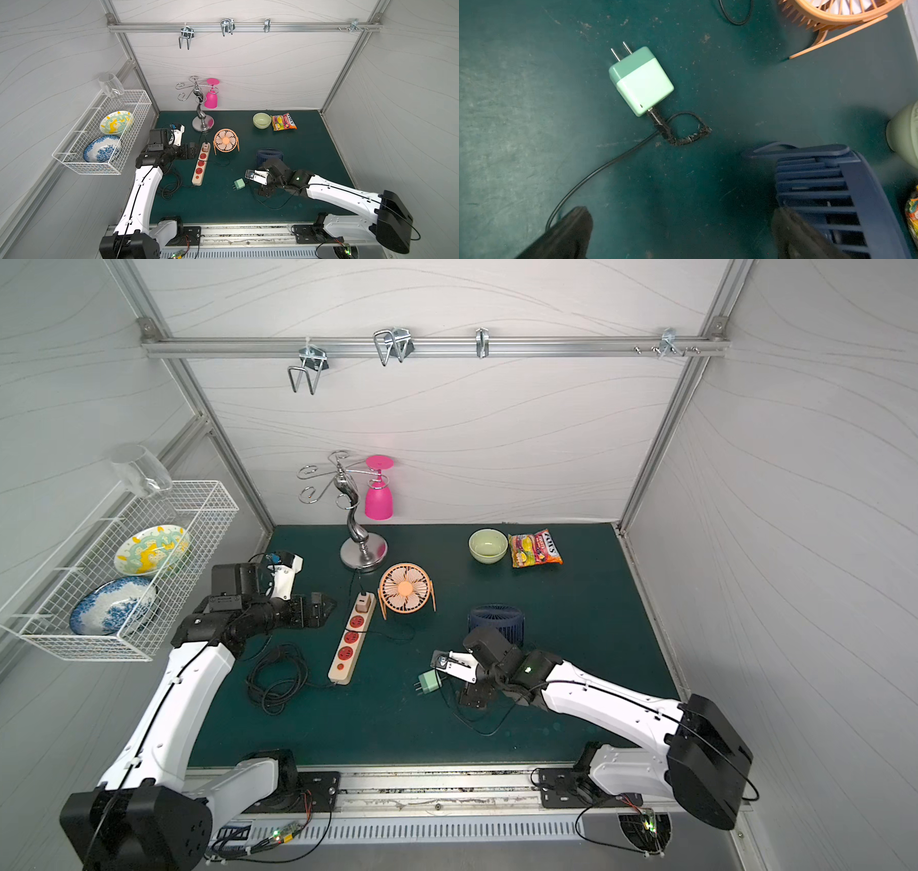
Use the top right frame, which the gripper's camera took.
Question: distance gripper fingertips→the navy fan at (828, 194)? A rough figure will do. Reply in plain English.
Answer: Measured at the fingertips, my distance to the navy fan at (828, 194) is 122 mm.

